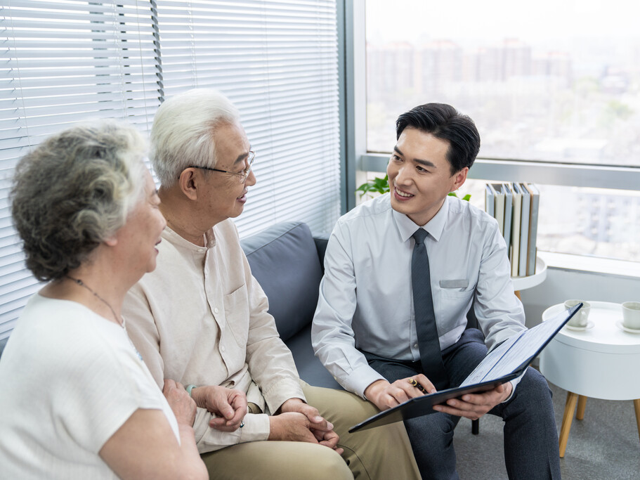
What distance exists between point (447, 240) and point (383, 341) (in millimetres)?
398

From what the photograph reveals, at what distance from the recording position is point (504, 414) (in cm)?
179

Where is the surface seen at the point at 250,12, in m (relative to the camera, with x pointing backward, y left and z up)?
(-2.69, 0.31, 1.02)

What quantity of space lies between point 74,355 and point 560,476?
4.62 feet

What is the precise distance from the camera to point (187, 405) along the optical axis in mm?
1307

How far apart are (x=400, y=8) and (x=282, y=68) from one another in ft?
2.75

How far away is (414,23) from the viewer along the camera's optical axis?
10.7 ft

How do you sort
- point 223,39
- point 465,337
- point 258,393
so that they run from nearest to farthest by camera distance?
point 258,393 < point 465,337 < point 223,39

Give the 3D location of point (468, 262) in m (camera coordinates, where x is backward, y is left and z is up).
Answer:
(-1.98, -0.49, -0.07)

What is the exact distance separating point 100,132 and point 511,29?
252 centimetres

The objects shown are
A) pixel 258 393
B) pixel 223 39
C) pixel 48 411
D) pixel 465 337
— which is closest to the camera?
pixel 48 411

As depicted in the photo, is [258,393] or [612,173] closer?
[258,393]

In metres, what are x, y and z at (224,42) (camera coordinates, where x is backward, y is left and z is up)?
(-2.53, 0.40, 0.83)

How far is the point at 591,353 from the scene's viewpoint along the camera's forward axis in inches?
84.0

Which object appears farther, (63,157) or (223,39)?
(223,39)

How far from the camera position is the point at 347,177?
3572 mm

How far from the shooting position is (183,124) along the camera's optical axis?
146cm

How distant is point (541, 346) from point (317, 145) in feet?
7.07

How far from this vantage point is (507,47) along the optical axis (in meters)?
3.02

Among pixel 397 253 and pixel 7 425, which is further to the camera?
pixel 397 253

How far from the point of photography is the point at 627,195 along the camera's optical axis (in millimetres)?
2860

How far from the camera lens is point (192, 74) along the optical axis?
2.38m

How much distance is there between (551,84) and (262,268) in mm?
1765
